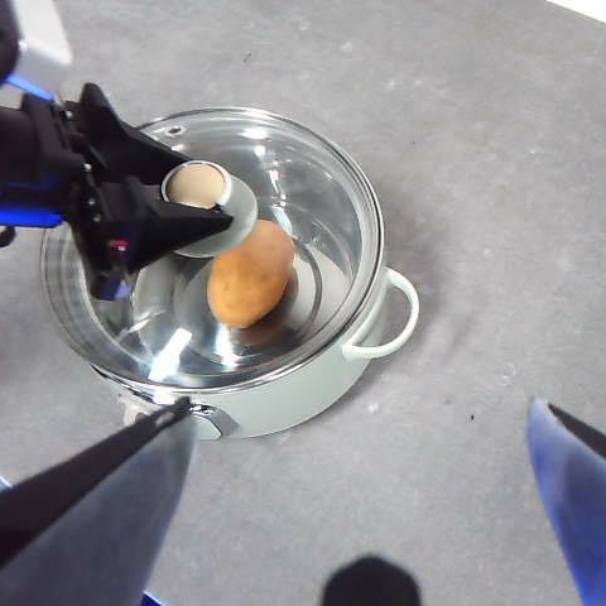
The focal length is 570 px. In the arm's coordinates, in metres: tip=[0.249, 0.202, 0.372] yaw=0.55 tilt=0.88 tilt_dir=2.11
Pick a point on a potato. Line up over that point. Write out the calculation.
Potato: at (251, 272)
Spot straight below the gripper: (347, 558)
Offset right in the picture ≈ -0.080 m
Offset up in the picture ≈ 0.189 m
Picture right, in the arm's axes = (cos(yaw), sin(yaw)) = (cos(0.55), sin(0.55)) = (0.853, 0.523)
Picture up, in the arm's axes = (-sin(yaw), cos(yaw)) = (-0.523, 0.853)
Move = offset right × picture right + offset up × picture up = -0.080 × (0.853, 0.523) + 0.189 × (-0.523, 0.853) = (-0.167, 0.119) m
Target = tip + move = (0.249, 0.202) + (-0.167, 0.119) = (0.082, 0.321) m
Distance to move = √((-0.167)² + 0.119²) = 0.205 m
Lined up before the move (within 0.02 m)? 0.205 ≥ 0.02, so no
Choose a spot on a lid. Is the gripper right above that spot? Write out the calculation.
Lid: at (289, 191)
Spot straight below the gripper: (347, 558)
Offset right in the picture ≈ -0.057 m
Offset up in the picture ≈ 0.269 m
Picture right, in the arm's axes = (cos(yaw), sin(yaw)) = (cos(0.55), sin(0.55)) = (0.853, 0.523)
Picture up, in the arm's axes = (-sin(yaw), cos(yaw)) = (-0.523, 0.853)
Move = offset right × picture right + offset up × picture up = -0.057 × (0.853, 0.523) + 0.269 × (-0.523, 0.853) = (-0.189, 0.200) m
Target = tip + move = (0.249, 0.202) + (-0.189, 0.200) = (0.060, 0.402) m
Distance to move = √((-0.189)² + 0.200²) = 0.275 m
Lined up (within 0.02 m)? 0.275 ≥ 0.02, so no
